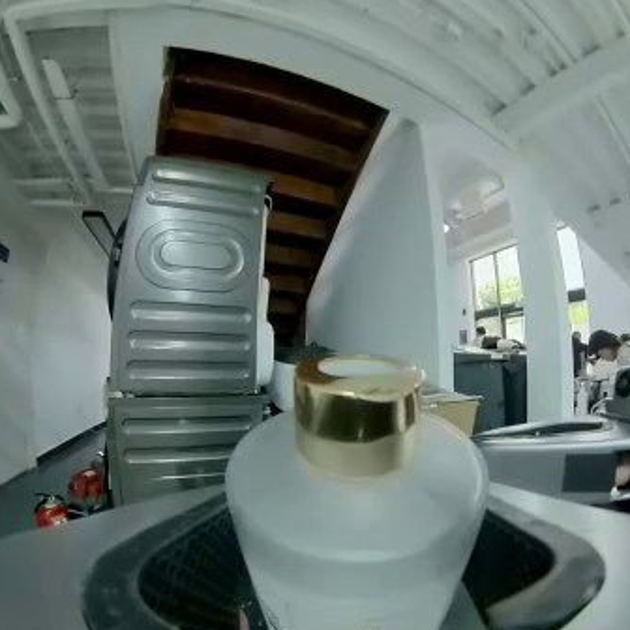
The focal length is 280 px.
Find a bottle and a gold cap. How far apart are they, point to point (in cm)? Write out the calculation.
Bottle: at (353, 495), depth ≈ 6.3 cm
Gold cap: at (359, 409), depth ≈ 6.2 cm
Gap across the image ≈ 2.2 cm
Depth gap = 6.3 - 6.2 = 0.1 cm
Distance = √(gap across the image² + depth gap²) = √(2.2² + 0.1²) = 2.2 cm
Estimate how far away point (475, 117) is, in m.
1.25
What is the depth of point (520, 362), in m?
1.73
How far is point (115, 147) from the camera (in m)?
1.46
